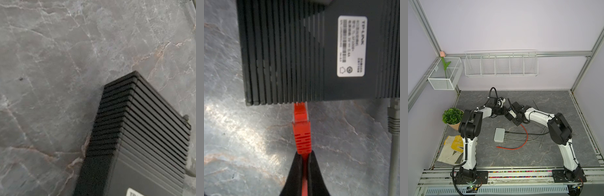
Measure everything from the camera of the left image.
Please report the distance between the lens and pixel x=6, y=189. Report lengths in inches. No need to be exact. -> 4 inches.
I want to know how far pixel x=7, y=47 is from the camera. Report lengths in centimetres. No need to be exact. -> 11 centimetres.
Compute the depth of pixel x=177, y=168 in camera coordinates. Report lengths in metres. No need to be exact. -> 0.14 metres.
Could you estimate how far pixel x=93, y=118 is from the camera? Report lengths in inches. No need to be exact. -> 5 inches.
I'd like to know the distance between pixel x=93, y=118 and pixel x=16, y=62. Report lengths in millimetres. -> 56 millimetres.
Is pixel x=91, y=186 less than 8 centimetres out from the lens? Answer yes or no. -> No.
